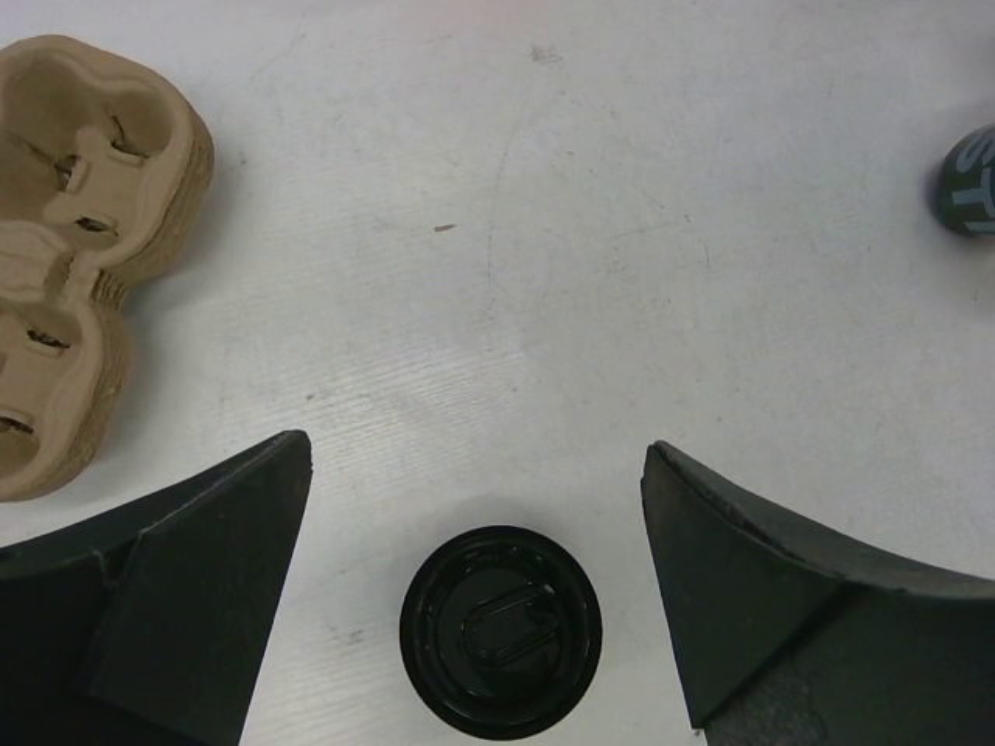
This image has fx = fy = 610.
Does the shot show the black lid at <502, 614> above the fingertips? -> no
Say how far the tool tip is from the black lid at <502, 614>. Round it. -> 0.16 meters
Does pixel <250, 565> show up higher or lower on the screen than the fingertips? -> lower
